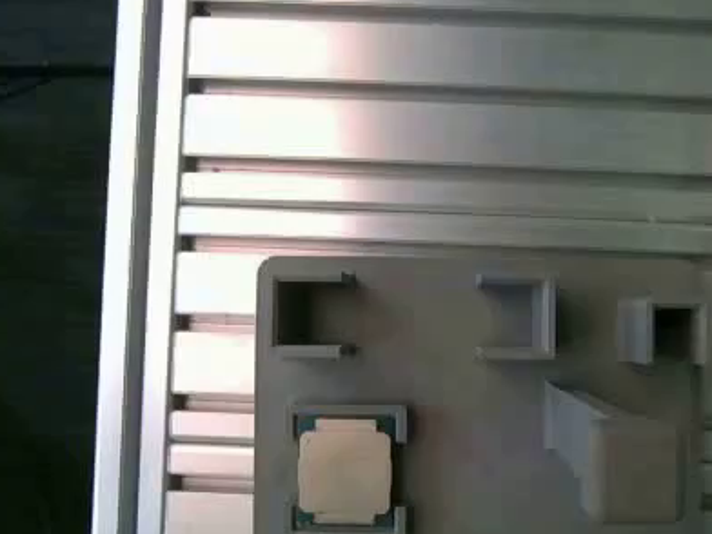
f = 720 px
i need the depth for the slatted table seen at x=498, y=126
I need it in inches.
The camera is 14.2 inches from the slatted table seen at x=498, y=126.
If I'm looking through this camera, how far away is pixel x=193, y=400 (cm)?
The camera is 37.2 centimetres from pixel x=193, y=400.
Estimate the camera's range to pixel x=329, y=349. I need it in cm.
Pixel x=329, y=349 sits about 31.7 centimetres away.
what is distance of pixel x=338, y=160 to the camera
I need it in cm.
The depth is 36.9 centimetres.
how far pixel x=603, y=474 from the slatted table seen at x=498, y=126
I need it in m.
Close to 0.206 metres.
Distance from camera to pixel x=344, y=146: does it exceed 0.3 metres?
yep
